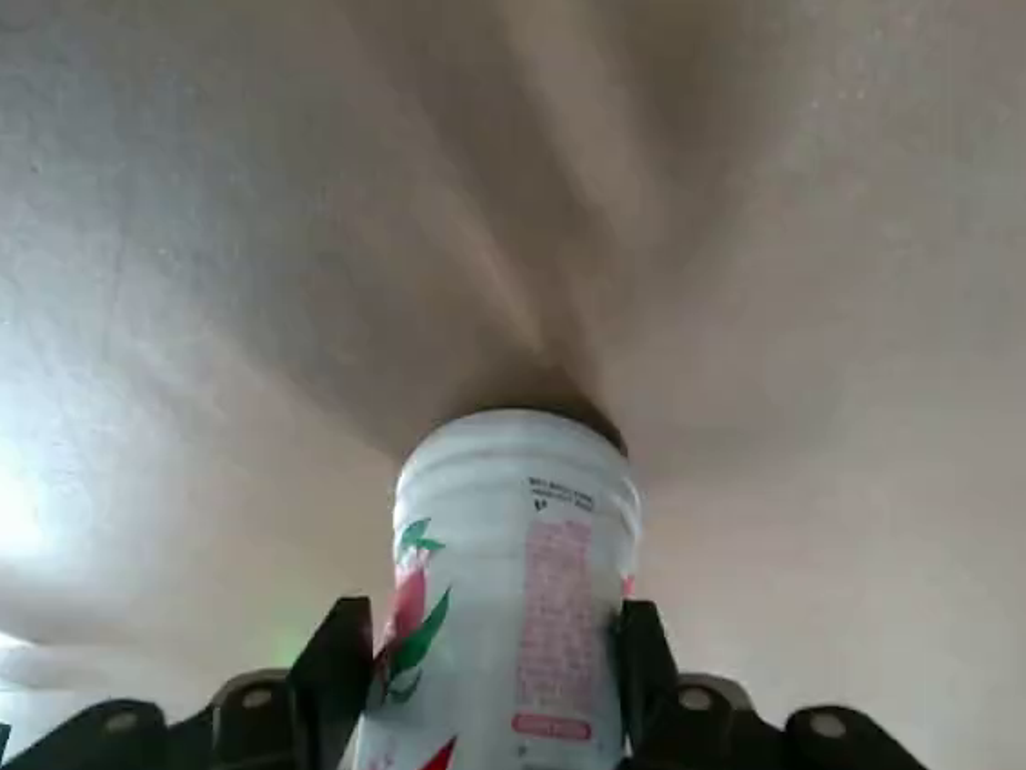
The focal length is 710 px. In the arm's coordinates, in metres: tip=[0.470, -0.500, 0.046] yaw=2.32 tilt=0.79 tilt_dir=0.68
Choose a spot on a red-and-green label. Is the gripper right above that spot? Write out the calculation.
Red-and-green label: pixel (528, 628)
Where the gripper would land: (519, 432)
Gap right in the image ~ 0.008 m
Gap up in the image ~ 0.022 m (as if seen from straight overhead; perspective puts the point's pixel below the landing spot)
Image right, in the arm's axes = (cos(yaw), sin(yaw)) = (cos(2.32), sin(2.32)) = (-0.681, 0.732)
Image up, in the arm's axes = (-sin(yaw), cos(yaw)) = (-0.732, -0.681)
Move = gap right * image right + gap up * image up = 0.008 * (-0.681, 0.732) + 0.022 * (-0.732, -0.681) = (-0.022, -0.009) m
New position = tip + move = (0.470, -0.500) + (-0.022, -0.009) = (0.448, -0.509) m
Length of the move = sqrt((-0.022)**2 + (-0.009)**2) = 0.024 m
Lined up (within 0.02 m)? 0.024 >= 0.02, so no
